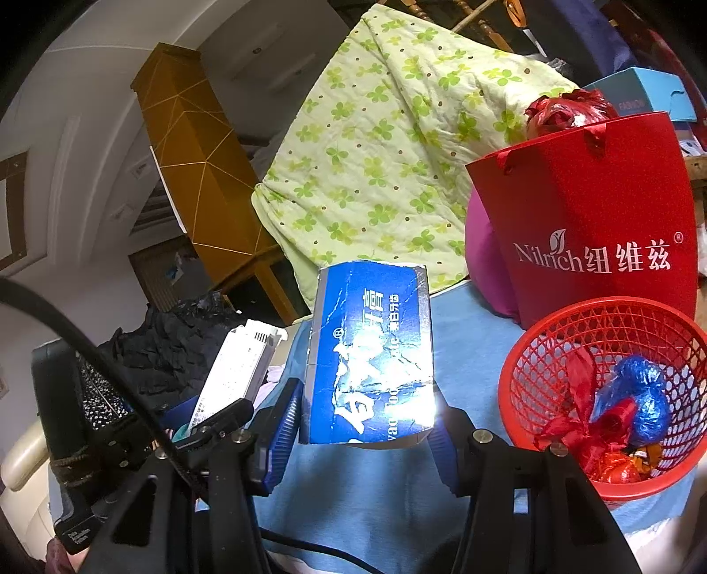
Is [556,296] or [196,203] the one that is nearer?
[556,296]

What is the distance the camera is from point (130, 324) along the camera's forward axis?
3163 millimetres

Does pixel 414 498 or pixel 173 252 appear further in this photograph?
pixel 173 252

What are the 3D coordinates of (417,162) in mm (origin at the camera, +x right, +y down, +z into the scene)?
(247, -610, 980)

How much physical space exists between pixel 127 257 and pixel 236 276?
3.907 meters

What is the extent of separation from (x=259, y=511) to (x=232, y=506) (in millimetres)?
465

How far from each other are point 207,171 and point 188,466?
4.735ft

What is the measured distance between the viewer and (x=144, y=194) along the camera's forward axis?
2512 mm

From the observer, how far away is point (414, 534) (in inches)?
8.80

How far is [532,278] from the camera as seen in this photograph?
14.15 inches

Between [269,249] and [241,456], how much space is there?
1.325 metres

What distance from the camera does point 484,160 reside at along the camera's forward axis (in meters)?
0.302

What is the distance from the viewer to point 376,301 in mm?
124

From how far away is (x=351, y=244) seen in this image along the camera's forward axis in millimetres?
1178

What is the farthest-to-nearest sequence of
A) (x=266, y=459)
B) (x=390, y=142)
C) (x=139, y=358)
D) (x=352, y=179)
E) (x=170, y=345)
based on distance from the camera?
(x=352, y=179)
(x=390, y=142)
(x=170, y=345)
(x=139, y=358)
(x=266, y=459)

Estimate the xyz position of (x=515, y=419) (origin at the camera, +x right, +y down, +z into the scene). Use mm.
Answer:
(119, 82, 167)

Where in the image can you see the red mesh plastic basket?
(553, 349)

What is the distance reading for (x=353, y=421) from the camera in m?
0.097
